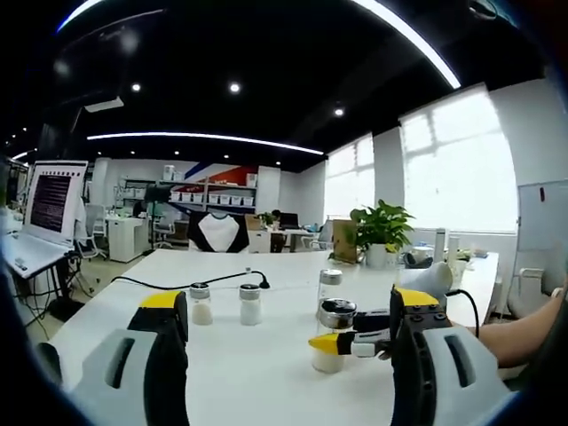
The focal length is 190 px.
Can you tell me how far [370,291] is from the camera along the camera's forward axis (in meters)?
0.56

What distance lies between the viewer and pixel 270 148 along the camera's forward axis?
186.49 inches

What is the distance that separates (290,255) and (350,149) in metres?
3.23

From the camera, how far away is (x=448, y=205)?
169.8 centimetres

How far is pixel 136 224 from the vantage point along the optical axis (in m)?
2.59

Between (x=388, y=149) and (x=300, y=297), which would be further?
(x=388, y=149)

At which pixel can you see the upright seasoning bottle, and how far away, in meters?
(327, 361), 0.211 meters

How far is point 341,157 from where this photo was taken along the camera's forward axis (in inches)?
156.89

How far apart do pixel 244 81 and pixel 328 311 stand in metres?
2.85

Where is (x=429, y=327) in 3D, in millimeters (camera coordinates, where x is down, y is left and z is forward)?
(55, -65, 55)

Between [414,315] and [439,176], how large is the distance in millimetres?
2606

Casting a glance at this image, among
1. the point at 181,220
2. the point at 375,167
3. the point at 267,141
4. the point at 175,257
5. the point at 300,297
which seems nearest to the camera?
the point at 300,297

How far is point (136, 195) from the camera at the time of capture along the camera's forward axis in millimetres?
3824

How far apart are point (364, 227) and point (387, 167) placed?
2211mm

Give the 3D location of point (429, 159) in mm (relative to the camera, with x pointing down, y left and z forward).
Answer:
(-705, -1892, 1960)

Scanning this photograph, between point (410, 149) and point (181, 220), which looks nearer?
point (410, 149)

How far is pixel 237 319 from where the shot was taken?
36.3 centimetres

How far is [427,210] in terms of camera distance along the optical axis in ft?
6.58
